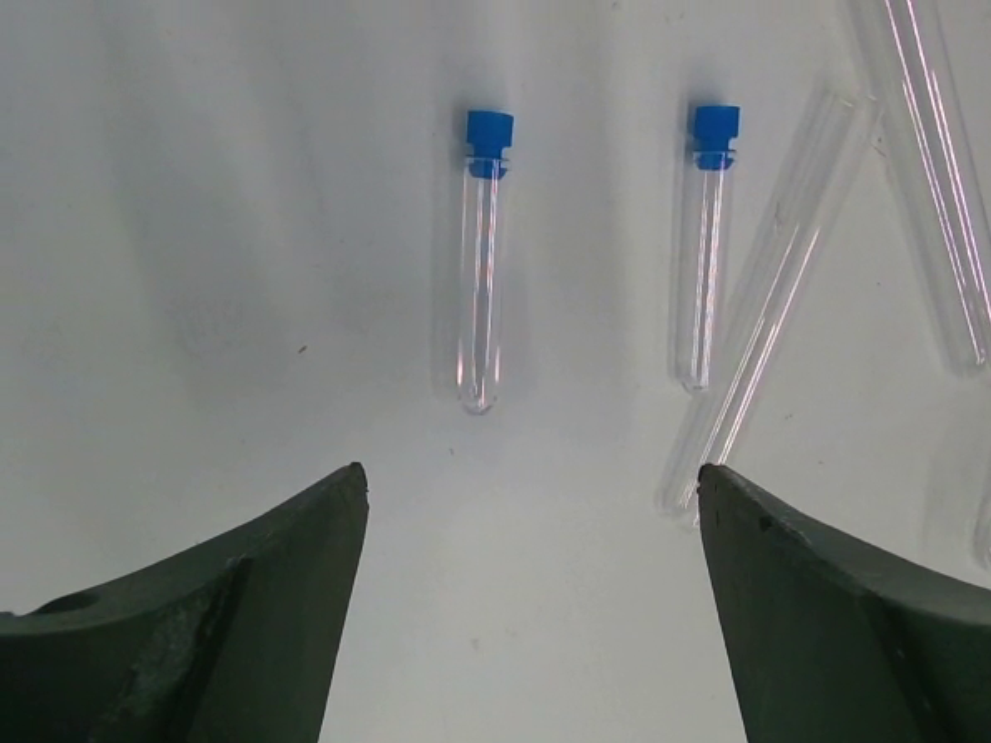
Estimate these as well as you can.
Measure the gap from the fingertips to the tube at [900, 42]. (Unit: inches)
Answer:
About 6.8 inches
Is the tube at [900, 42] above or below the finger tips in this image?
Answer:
Above
